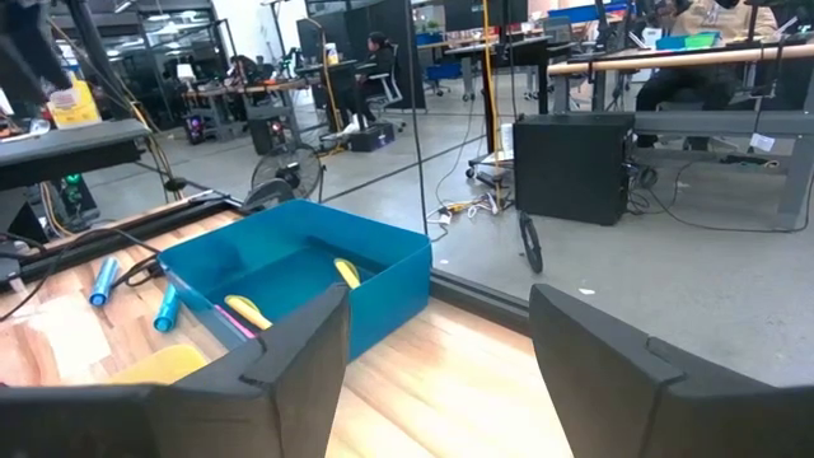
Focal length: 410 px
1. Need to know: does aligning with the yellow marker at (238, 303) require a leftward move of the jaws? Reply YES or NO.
YES
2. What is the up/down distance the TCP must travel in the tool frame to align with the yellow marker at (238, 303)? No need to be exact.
16 cm down
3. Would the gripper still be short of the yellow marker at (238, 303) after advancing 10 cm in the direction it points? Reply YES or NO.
YES
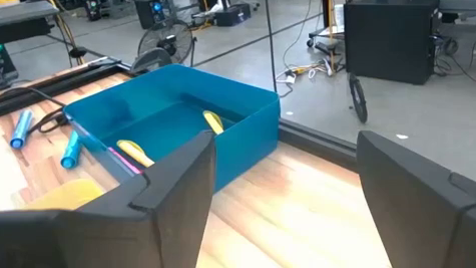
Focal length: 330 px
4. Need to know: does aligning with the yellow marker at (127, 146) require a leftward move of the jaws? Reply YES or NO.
YES
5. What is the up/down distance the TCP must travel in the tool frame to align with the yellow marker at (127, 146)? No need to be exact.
16 cm down
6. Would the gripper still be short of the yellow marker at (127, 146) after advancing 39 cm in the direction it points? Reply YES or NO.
NO
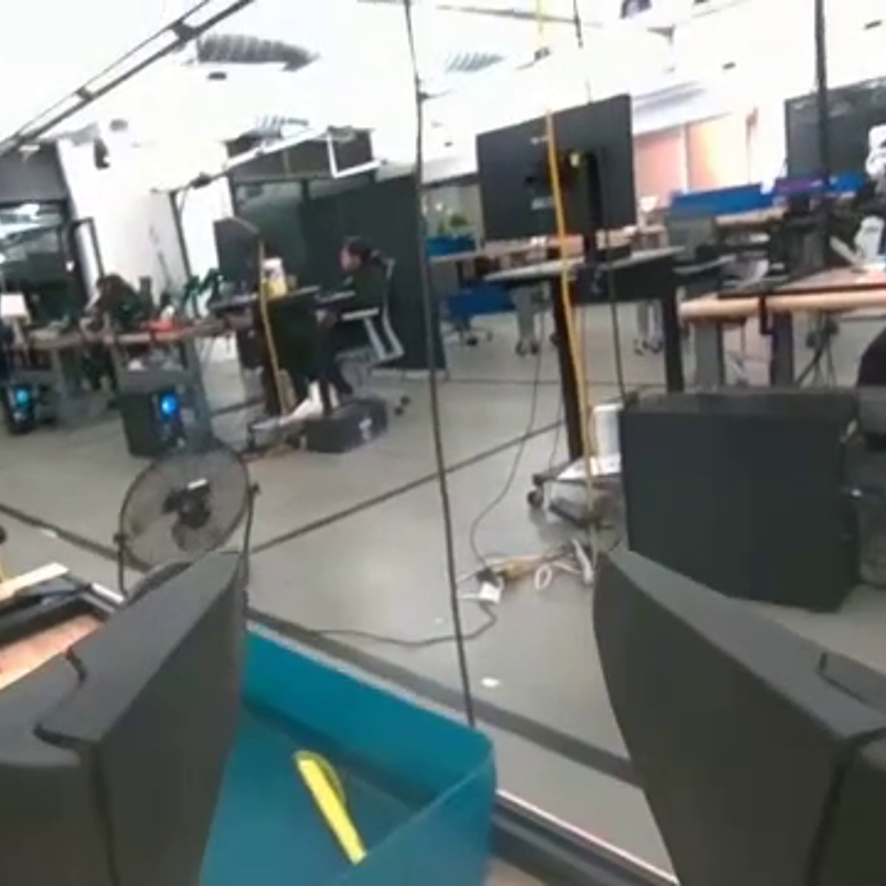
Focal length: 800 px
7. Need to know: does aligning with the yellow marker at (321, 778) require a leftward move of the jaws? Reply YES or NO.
YES
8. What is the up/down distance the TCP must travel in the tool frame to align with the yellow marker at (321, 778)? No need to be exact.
28 cm down
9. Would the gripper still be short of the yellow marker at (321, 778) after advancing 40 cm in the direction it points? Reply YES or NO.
NO
